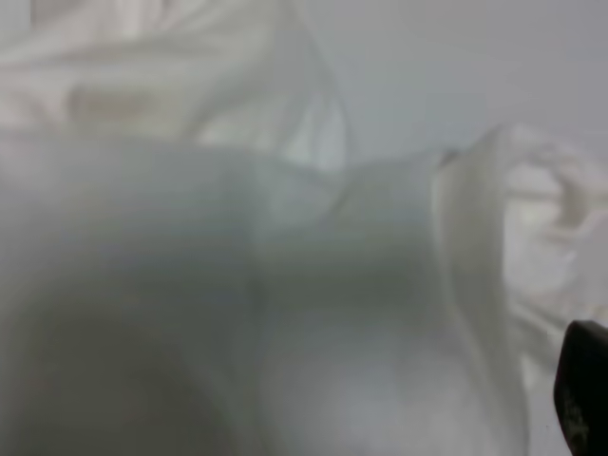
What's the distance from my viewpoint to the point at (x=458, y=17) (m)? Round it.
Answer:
about 0.33 meters
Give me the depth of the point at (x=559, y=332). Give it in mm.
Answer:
about 337 millimeters
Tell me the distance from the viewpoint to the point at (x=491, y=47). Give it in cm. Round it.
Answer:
about 35 centimeters
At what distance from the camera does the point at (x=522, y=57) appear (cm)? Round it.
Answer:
about 38 centimeters
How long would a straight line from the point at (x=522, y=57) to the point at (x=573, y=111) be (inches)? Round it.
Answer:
about 3 inches
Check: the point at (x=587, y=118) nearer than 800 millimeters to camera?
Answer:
yes
